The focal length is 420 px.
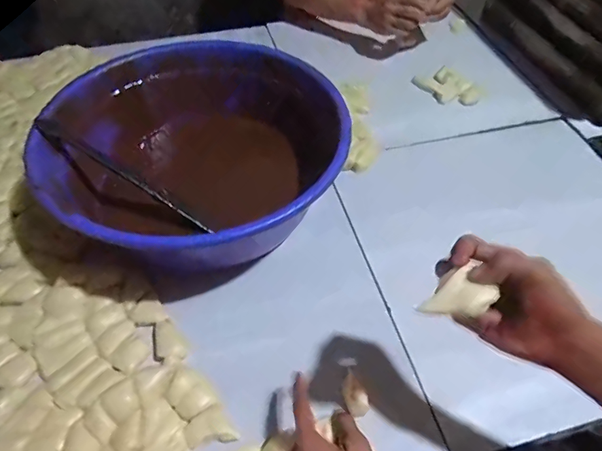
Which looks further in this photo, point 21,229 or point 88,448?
point 21,229

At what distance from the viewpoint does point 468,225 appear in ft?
2.44

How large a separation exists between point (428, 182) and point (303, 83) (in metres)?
0.28

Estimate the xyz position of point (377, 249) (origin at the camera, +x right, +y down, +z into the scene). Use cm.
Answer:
(14.0, 4.4, 77.6)

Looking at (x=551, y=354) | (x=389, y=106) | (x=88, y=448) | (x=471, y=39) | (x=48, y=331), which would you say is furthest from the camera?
(x=389, y=106)

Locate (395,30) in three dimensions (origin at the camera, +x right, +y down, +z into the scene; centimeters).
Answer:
(20.3, -41.9, 90.4)

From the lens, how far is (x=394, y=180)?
30.68 inches

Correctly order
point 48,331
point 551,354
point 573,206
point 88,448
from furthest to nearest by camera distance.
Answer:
point 573,206, point 48,331, point 88,448, point 551,354

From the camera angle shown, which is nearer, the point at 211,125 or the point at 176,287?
the point at 176,287

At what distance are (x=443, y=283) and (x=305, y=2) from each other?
35.99 inches

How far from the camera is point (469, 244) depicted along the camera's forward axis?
363 millimetres

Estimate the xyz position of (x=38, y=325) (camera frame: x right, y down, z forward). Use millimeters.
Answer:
(-328, 125, 527)

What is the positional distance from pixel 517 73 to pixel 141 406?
3.262 ft

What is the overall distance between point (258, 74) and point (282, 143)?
0.403 feet

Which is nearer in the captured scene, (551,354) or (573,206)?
(551,354)

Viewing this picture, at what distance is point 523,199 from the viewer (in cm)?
70.9

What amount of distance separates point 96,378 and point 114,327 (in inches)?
2.60

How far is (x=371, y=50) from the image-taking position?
1030mm

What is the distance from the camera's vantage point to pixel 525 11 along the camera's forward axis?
2.962 feet

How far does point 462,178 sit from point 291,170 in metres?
0.30

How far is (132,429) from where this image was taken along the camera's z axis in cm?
45.0

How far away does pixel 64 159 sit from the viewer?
578 mm

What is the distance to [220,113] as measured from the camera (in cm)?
74.5
